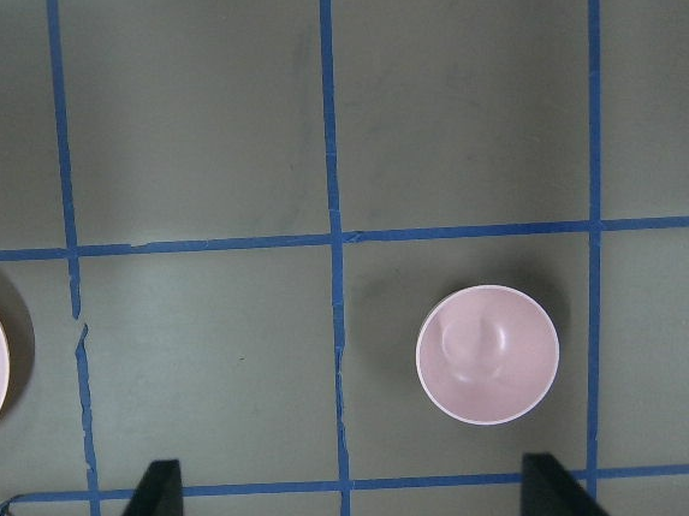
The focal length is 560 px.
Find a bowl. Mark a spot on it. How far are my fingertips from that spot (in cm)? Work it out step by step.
Where the fingertips would meet: at (348, 469), depth ~ 16.0 cm
Bowl: at (487, 345), depth ~ 52.5 cm
Ahead = object depth - fingertip depth = 52.5 - 16.0 = 36.5 cm
Right of the fingertips ~ 15.8 cm
Down from the fingertips ~ 1.5 cm
Straight-line distance = sqrt(ahead**2 + right**2 + down**2) = sqrt(36.5**2 + 15.8**2 + 1.5**2) = 39.8 cm
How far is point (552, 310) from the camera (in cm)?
52.7
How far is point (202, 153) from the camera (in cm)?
50.6
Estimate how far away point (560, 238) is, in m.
0.516
